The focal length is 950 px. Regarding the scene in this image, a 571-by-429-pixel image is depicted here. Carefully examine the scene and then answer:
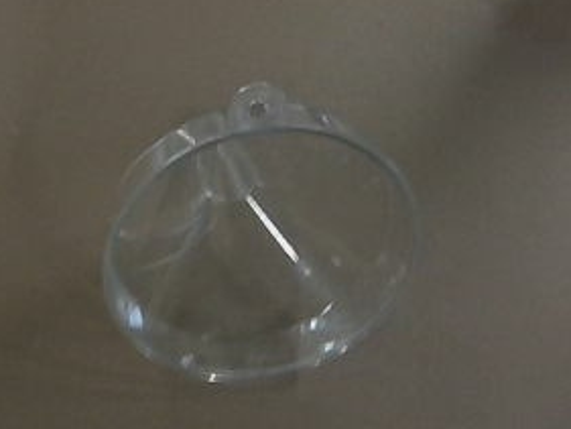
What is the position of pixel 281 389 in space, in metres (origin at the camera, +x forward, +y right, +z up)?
(0.381, -0.002, -0.068)

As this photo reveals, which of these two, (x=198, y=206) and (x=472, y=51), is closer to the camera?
(x=198, y=206)

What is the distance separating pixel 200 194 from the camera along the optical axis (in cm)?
40.4

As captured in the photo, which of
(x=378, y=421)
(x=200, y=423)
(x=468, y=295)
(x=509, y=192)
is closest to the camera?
(x=200, y=423)

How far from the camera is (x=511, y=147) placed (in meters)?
0.481

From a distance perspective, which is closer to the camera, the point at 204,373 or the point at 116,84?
the point at 204,373

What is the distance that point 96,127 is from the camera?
400 mm

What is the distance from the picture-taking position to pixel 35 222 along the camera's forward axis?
37.2 cm

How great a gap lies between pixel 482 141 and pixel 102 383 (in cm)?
22.6

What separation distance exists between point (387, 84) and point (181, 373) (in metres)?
0.184

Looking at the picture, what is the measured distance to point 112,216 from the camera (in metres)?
0.386

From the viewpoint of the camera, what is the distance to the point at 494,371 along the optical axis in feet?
1.383

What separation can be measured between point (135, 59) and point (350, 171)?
0.110 meters

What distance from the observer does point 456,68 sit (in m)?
0.491

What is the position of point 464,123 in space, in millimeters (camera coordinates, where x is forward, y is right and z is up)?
(477, 87, 45)

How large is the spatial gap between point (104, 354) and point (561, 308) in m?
0.210

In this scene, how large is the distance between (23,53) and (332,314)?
0.173m

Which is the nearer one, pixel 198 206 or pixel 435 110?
pixel 198 206

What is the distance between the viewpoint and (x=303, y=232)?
1.362 ft

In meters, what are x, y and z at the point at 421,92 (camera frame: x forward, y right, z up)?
(0.476, 0.066, 0.060)

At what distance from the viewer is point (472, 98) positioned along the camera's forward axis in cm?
48.5

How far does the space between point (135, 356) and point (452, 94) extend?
216 mm

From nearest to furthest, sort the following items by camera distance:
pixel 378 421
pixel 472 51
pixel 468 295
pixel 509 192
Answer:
pixel 378 421, pixel 468 295, pixel 509 192, pixel 472 51
